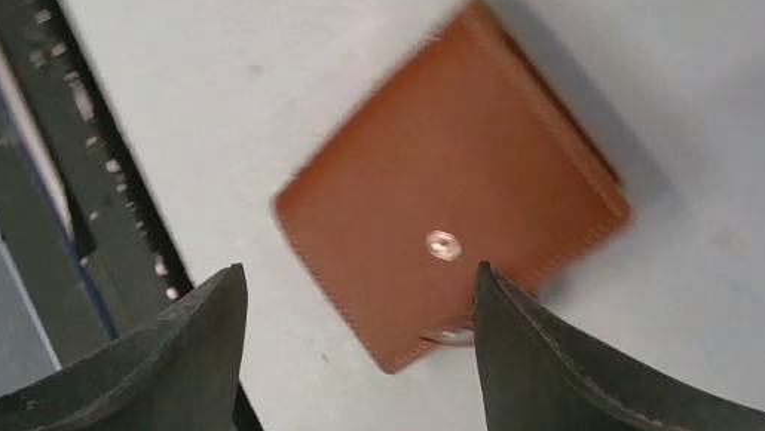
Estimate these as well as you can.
### With axes x right, y down, z forward, give the vector in centimeters that goes from the camera to the metal snap stud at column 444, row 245.
[2.5, 1.2, 19.8]

